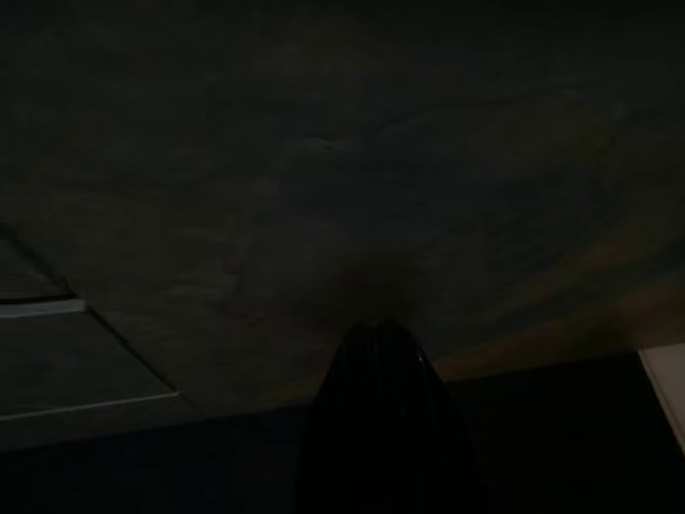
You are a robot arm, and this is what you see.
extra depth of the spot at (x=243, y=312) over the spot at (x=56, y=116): 8.4 centimeters
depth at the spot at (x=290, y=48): 7.4 centimeters
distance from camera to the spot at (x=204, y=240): 12.2 centimeters
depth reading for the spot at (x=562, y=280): 17.3 centimeters
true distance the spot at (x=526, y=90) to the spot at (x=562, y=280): 10.7 centimeters
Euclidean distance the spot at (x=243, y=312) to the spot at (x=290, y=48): 11.2 centimeters
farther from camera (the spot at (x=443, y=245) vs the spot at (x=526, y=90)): the spot at (x=443, y=245)
